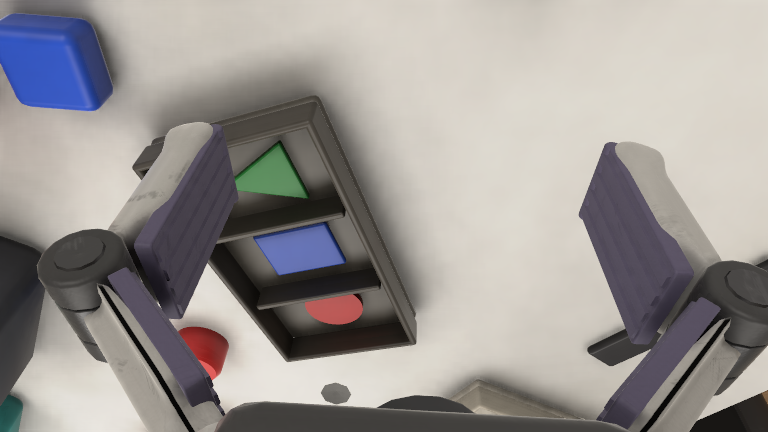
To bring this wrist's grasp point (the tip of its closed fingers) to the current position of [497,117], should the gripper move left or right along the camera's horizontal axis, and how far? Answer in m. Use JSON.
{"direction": "right", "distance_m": 0.034}

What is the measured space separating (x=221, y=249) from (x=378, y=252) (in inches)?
2.71

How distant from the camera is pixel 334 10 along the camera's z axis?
15.7 centimetres

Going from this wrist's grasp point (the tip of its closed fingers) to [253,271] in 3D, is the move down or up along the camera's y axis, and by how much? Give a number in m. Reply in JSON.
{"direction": "down", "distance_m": 0.038}

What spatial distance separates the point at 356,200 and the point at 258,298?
0.269ft

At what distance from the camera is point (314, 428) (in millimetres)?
35

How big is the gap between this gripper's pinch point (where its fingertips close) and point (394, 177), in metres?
0.064

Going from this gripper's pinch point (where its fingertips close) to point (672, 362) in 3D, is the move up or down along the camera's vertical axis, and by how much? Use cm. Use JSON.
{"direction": "down", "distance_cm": 3.6}

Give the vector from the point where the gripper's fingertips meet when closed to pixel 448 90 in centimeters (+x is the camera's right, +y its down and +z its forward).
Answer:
(1.5, -3.1, 3.7)

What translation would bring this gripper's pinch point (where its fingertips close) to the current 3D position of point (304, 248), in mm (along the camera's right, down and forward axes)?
(-41, 27, 81)

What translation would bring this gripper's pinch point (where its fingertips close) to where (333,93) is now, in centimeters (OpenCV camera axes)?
(-2.5, -3.0, 4.0)

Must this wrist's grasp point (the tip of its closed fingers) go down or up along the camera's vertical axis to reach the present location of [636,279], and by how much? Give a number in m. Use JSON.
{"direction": "down", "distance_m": 0.026}

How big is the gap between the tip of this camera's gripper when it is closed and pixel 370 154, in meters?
0.059

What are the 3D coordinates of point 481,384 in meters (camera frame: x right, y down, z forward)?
(0.057, 0.099, 0.293)

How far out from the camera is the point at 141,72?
6.86 inches

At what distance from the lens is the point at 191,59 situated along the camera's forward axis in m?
0.170

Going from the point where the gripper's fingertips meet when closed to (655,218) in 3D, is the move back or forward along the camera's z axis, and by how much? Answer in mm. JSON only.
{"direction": "back", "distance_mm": 31}

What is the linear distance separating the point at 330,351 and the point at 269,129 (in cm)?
13.0

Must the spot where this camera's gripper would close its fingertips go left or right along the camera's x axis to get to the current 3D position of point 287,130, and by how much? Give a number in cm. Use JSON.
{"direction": "left", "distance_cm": 3.8}

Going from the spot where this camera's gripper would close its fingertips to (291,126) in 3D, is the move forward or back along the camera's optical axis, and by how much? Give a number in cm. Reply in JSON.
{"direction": "forward", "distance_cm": 2.7}
